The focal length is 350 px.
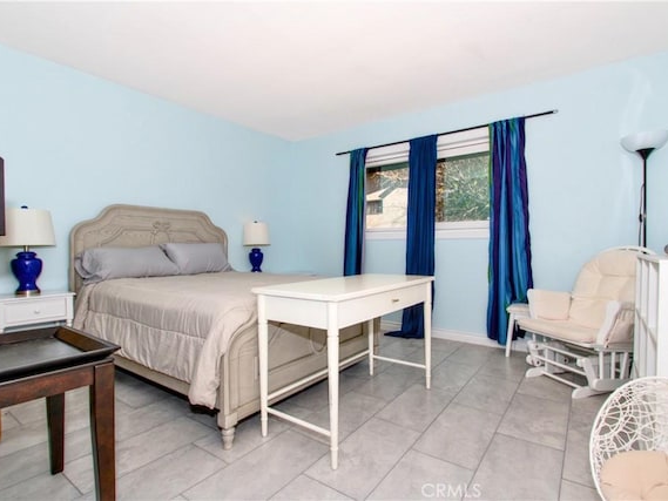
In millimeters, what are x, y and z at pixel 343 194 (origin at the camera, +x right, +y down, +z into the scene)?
(125, -702, 4303)

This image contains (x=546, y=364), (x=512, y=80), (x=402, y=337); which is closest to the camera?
(x=546, y=364)

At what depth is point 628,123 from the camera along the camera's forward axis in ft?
8.49

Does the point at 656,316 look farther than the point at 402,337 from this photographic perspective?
No

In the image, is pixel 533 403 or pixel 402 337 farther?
pixel 402 337

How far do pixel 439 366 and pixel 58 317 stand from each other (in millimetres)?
2807

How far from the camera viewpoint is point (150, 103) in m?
3.35

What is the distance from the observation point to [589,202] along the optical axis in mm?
2761

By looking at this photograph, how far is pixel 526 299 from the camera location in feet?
9.69

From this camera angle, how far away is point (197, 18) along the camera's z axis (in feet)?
7.20

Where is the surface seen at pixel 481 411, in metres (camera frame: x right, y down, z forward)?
(0.86, 0.93, 1.97)

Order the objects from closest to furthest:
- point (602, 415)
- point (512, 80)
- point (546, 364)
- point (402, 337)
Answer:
1. point (602, 415)
2. point (546, 364)
3. point (512, 80)
4. point (402, 337)

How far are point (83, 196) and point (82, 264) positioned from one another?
0.60m

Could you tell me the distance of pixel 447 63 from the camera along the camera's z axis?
2698mm

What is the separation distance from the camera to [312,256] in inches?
182

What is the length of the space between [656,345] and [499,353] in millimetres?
1940

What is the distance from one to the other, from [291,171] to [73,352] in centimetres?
398

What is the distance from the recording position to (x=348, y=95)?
332cm

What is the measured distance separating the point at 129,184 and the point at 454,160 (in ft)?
10.4

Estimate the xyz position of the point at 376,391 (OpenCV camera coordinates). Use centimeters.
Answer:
(28, 94, 228)

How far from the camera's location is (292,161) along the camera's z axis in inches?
190

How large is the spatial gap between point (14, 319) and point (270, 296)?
1.87 meters
